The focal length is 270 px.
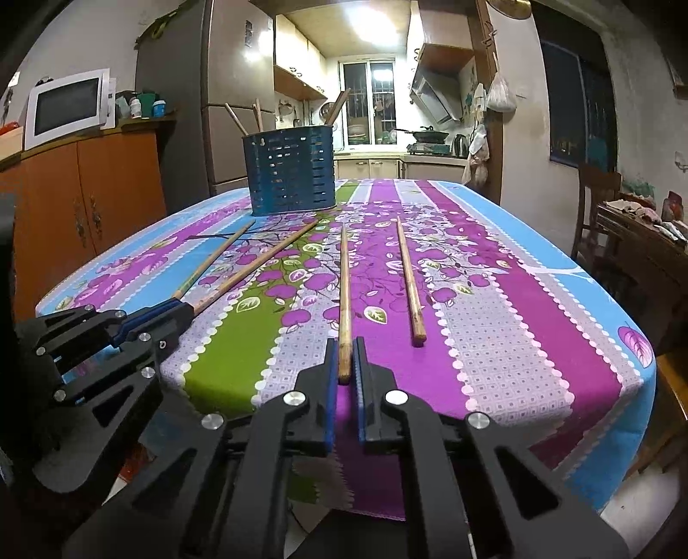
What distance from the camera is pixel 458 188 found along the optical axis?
634 millimetres

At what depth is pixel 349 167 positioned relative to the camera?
3.073m

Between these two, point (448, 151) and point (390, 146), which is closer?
point (448, 151)

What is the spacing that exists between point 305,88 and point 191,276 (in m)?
3.082

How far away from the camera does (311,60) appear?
2.239 meters

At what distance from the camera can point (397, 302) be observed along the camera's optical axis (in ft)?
0.576

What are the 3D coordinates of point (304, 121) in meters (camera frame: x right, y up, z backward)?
(-0.570, 2.218, -3.095)

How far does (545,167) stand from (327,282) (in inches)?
68.60

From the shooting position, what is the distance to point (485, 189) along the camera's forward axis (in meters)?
1.422

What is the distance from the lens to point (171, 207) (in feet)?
3.319

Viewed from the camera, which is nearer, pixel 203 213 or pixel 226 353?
pixel 226 353

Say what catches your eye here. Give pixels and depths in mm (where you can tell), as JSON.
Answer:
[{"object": "blue slotted utensil holder", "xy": [293, 172], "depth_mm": 383}, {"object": "flowered tablecloth", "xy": [516, 344], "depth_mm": 127}, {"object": "orange cabinet", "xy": [108, 185]}, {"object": "microwave", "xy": [65, 108]}, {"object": "wooden chair", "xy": [585, 184]}]

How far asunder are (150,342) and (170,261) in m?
0.207

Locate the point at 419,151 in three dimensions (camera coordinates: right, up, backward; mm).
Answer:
(641, 1160, -2046)

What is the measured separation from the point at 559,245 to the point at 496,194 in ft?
2.079

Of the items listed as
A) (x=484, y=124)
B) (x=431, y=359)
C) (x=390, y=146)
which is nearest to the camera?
(x=431, y=359)

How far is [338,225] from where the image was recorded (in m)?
0.341

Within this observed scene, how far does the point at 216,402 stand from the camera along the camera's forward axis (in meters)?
0.111
